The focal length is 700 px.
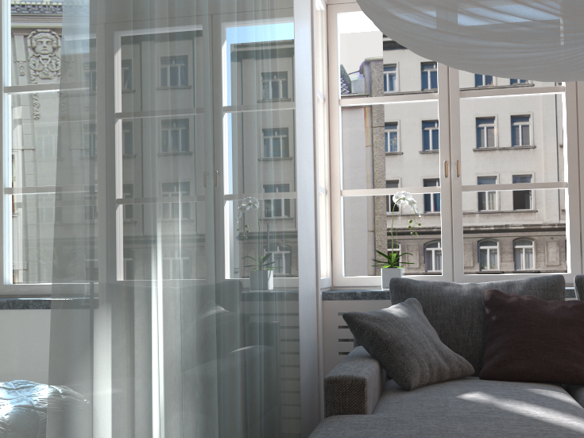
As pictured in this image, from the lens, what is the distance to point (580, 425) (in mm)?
2132

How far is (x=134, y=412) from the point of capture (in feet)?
4.69

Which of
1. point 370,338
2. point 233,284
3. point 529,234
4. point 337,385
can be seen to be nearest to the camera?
point 233,284

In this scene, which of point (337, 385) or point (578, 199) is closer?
point (337, 385)

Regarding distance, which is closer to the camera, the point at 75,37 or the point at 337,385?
the point at 75,37

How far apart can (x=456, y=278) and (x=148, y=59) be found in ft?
8.94

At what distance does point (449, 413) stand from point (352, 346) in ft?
4.55

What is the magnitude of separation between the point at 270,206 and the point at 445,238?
1.60 m

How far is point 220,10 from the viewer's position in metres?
2.11

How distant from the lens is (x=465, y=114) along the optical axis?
58859mm

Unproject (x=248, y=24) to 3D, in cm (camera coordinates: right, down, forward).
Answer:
(-15, -66, 242)

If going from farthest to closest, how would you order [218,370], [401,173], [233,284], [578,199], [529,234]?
[401,173] > [529,234] > [578,199] > [233,284] > [218,370]

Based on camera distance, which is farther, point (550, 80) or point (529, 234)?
point (529, 234)

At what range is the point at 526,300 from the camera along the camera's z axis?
3129mm

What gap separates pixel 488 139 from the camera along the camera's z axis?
5791 cm

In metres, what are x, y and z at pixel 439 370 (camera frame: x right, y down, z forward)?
(0.62, 0.63, 2.90)

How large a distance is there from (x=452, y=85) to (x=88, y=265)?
122 inches

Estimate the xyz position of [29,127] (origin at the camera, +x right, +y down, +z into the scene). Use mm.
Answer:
(-406, -140, 1106)

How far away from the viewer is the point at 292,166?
3.08 metres

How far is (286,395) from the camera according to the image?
2807 millimetres

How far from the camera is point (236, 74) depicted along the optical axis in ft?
7.40

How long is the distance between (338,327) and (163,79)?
2.41m

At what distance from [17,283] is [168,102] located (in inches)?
28.6
